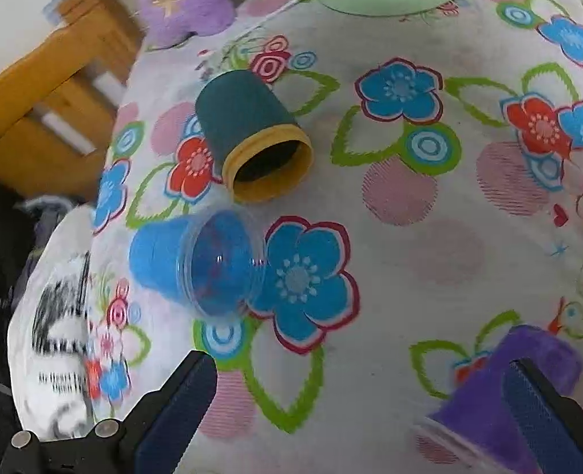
Question: What distance separates the point at (x=351, y=119) from the camera, in inches?
Answer: ~10.9 inches.

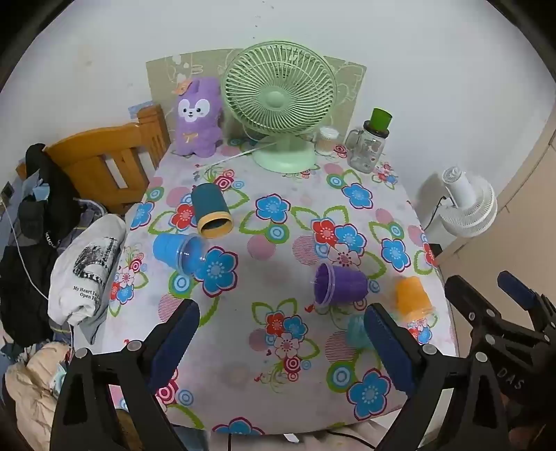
Question: What distance separates the point at (x=382, y=370) from the camera, in inches?
Answer: ~11.6 inches.

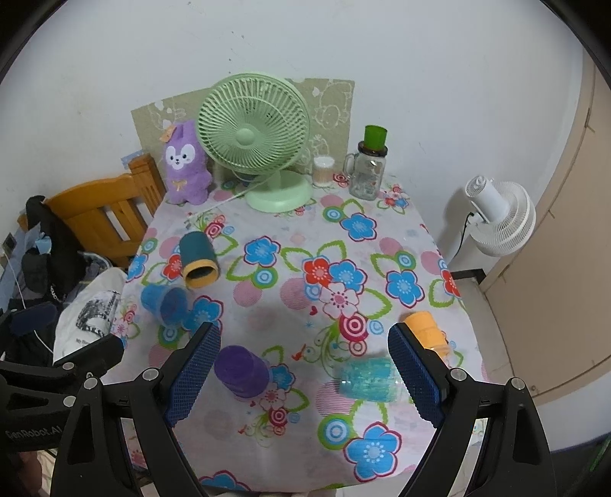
Question: What distance separates the point at (x=348, y=410) from the camera, in inches?
Answer: ~11.3 inches.

